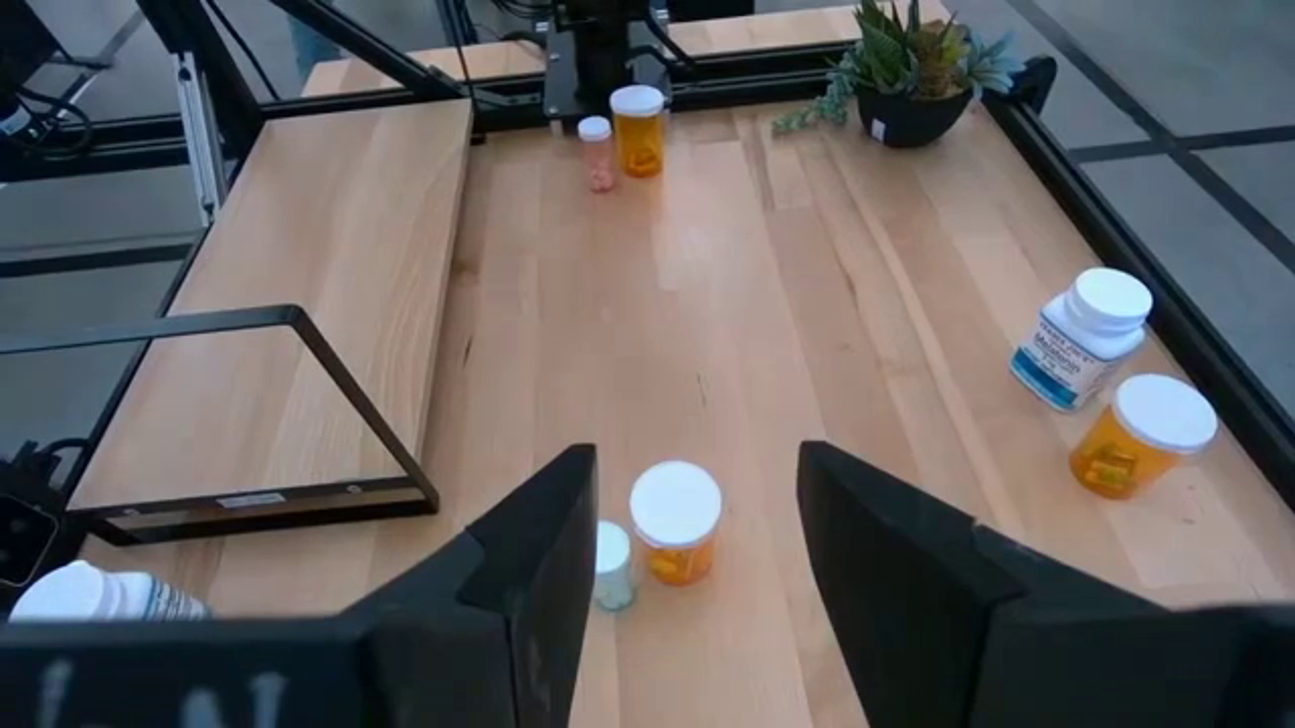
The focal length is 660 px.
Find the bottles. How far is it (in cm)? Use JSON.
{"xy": [676, 524], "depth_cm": 31.7}
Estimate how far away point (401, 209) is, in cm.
52.1
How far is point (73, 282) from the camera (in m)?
1.880
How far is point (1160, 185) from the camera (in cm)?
186.4
